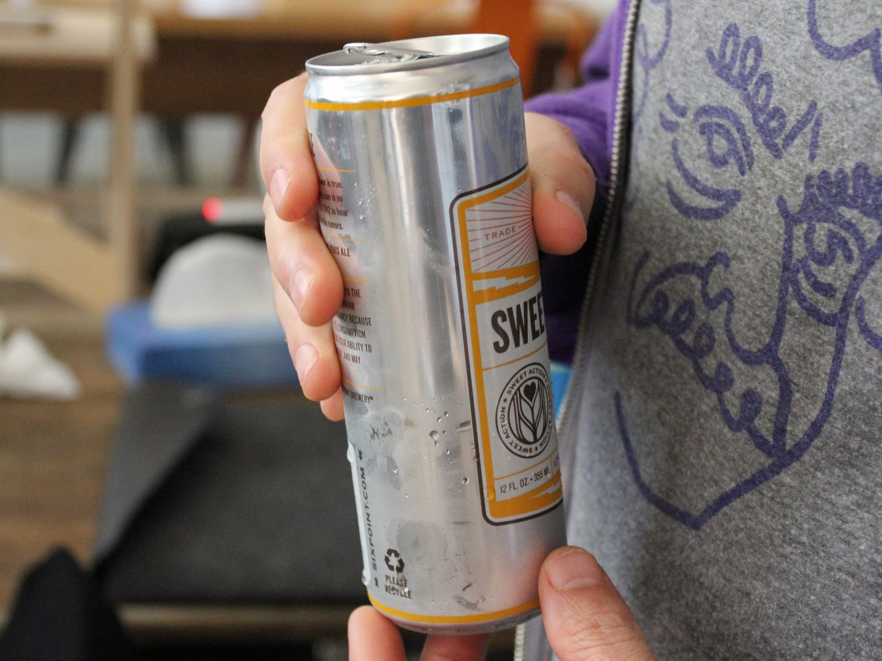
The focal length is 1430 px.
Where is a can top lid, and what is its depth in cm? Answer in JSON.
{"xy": [409, 54], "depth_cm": 38.6}
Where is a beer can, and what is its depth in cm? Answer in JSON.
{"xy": [437, 328], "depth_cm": 38.1}
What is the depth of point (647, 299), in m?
0.437
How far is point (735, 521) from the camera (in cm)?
40.3
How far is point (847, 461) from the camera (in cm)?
37.2
